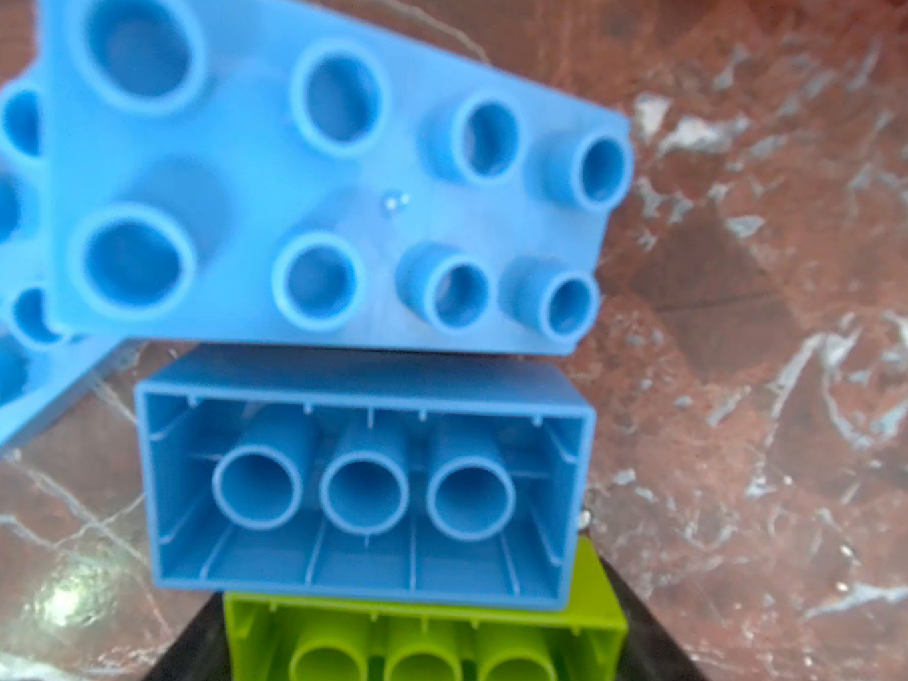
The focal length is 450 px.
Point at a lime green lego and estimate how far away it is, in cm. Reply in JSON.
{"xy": [326, 659], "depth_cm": 7.9}
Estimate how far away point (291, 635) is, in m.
0.083
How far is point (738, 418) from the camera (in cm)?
8.9
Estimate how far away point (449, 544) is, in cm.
7.5
